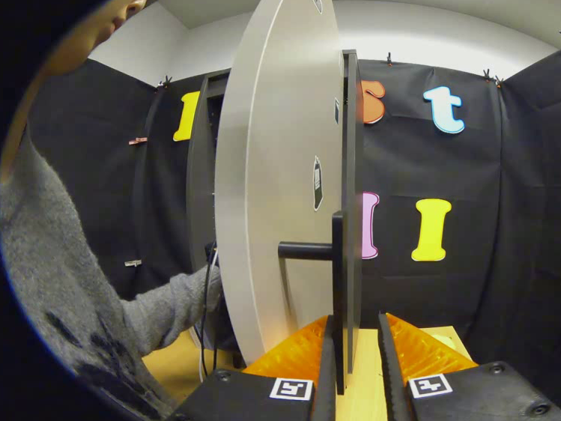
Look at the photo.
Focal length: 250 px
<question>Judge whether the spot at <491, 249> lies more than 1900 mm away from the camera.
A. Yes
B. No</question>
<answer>B</answer>
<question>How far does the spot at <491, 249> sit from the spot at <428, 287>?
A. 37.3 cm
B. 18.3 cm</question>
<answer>A</answer>
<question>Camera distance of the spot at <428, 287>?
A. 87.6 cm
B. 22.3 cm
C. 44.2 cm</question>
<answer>A</answer>
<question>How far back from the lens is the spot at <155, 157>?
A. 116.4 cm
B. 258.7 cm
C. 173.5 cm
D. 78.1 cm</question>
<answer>A</answer>
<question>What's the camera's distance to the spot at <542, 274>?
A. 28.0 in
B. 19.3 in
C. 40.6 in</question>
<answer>B</answer>
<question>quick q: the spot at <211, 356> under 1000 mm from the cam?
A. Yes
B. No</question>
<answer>A</answer>
